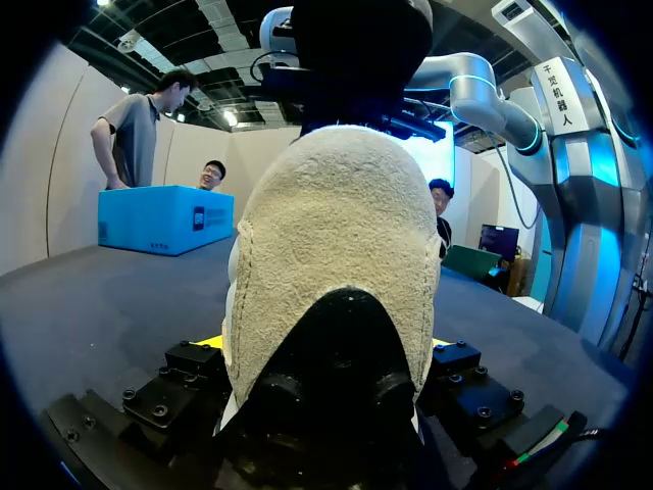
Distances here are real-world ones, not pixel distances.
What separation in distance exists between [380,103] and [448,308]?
25.5 cm

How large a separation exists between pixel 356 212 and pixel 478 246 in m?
2.975

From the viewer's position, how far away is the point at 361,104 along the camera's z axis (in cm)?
11.2

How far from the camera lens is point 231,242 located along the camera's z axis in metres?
0.587

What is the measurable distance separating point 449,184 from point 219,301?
1.516 m

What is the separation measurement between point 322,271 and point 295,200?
24 millimetres

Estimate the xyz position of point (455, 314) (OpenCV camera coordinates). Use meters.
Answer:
(0.166, 0.083, 0.230)

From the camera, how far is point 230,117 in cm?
461.8

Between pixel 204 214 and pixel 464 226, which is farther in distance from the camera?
pixel 464 226

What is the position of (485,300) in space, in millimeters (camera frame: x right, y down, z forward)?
(265, 84, 278)

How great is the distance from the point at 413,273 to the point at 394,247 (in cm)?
1.1

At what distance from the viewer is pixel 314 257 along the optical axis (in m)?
0.065

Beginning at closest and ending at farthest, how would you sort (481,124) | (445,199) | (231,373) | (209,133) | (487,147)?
1. (231,373)
2. (481,124)
3. (445,199)
4. (209,133)
5. (487,147)

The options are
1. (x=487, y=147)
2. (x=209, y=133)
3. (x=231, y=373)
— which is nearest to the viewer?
(x=231, y=373)

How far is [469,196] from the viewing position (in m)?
2.146

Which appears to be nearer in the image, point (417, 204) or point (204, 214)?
point (417, 204)

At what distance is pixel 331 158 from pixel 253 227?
1.33 inches

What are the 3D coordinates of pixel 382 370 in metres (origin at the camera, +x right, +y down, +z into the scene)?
(0.017, 0.036, 0.055)

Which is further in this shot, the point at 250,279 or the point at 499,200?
the point at 499,200

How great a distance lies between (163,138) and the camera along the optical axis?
1.650 metres

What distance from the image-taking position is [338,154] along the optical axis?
0.216ft

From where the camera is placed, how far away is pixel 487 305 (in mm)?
256

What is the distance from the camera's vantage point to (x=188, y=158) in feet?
6.632
